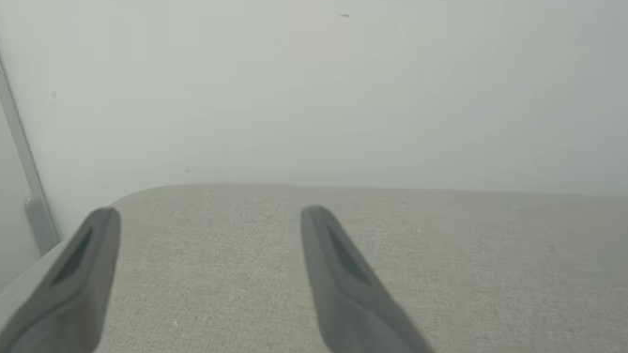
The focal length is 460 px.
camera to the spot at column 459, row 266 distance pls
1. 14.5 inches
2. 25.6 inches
1

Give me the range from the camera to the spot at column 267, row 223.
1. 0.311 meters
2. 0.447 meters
2

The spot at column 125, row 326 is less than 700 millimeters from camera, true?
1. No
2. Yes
2

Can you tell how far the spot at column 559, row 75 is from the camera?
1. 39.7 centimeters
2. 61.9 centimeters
2

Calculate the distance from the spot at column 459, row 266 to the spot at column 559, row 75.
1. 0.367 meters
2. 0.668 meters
1

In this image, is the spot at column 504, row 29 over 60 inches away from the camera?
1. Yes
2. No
2

